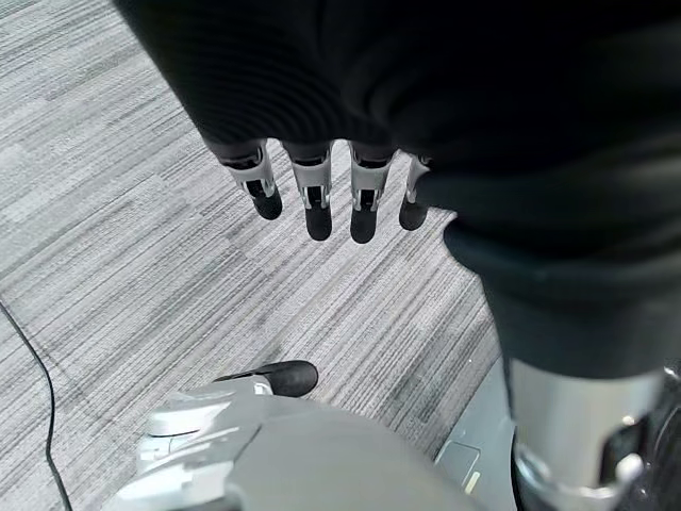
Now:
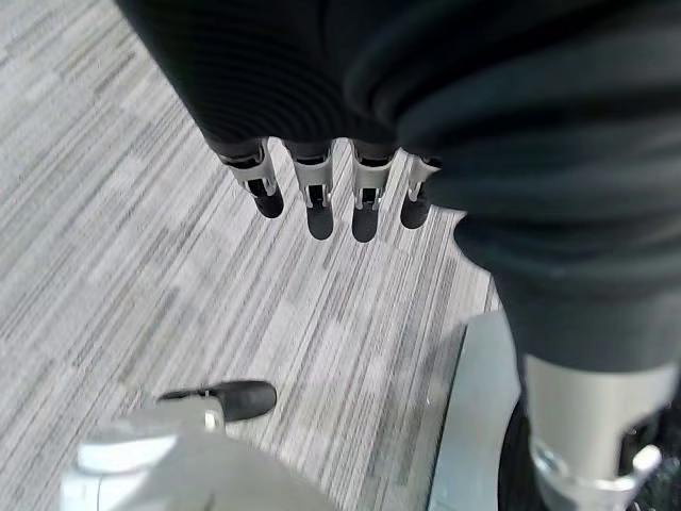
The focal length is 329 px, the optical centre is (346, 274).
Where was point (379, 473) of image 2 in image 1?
[400, 402]
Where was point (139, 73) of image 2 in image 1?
hidden
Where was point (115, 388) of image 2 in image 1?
[223, 239]
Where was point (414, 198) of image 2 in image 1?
on the gripper
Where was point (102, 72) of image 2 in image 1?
hidden
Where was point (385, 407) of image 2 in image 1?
[427, 348]
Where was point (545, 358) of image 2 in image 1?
on the gripper
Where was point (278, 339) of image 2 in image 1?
[351, 253]
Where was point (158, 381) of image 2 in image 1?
[253, 247]
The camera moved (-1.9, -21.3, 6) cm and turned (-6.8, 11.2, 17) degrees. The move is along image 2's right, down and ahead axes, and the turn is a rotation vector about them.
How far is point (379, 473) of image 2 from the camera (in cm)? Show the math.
In image 1: (400, 402)
Lens distortion: small
Corrected for the turn = (400, 402) rotated by (6.8, -11.2, -17) degrees = (363, 346)
Parallax in y = 346 - 473 = -127 px
Pixels from centre = 346 - 274 = 72 px
Depth = (focal length × move down - pixels from centre × move ahead) / parallax = (329 × (-21.3) - 72 × 6) / (-127) = (-7007.7 - 432) / (-127) = -7439.7 / (-127) = 58.6 cm
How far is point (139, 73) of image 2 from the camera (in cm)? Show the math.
In image 1: hidden, so can't triangulate
Depth ≈ 62.6 cm
